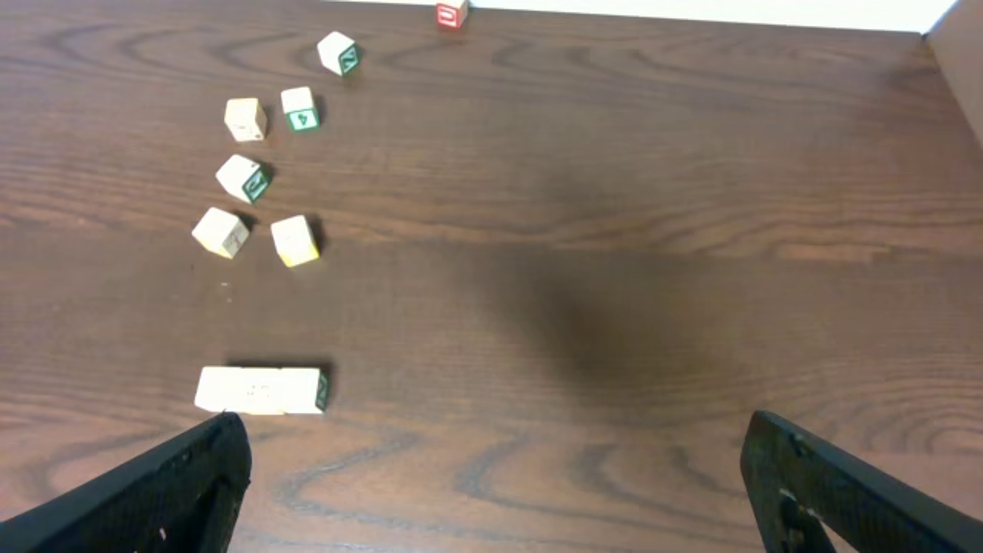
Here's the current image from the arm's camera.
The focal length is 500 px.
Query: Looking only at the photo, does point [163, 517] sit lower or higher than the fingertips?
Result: Lower.
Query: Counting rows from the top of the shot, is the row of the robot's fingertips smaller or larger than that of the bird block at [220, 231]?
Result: Larger.
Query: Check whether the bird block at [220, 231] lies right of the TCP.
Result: No.
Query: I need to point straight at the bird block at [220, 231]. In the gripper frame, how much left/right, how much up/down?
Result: Left 24.1 cm / down 7.8 cm.
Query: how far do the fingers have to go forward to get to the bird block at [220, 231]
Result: 34.7 cm.
